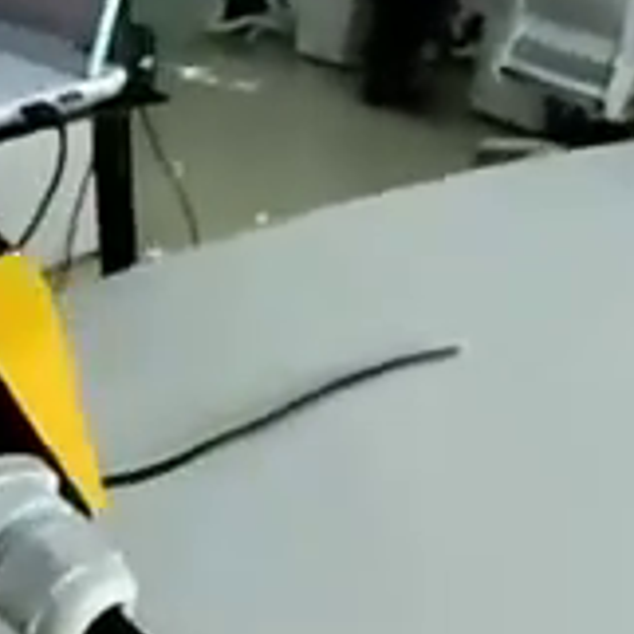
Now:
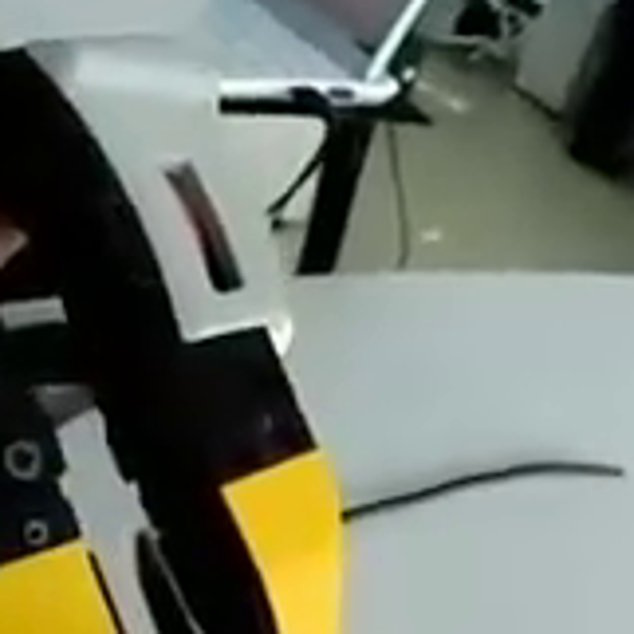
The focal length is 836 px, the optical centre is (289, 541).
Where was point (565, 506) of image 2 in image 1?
[404, 398]
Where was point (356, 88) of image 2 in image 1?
[83, 87]
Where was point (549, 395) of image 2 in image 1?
[361, 313]
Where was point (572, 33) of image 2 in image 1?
out of view
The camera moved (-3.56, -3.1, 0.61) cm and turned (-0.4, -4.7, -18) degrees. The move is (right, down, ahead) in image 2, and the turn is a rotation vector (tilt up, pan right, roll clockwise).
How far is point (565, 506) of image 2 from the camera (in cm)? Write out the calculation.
Match in image 1: (404, 398)
Lens distortion: too large to triangulate
Estimated depth ≈ 46.2 cm
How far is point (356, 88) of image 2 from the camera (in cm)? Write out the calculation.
Match in image 1: (83, 87)
Lens distortion: too large to triangulate
Estimated depth ≈ 43.9 cm
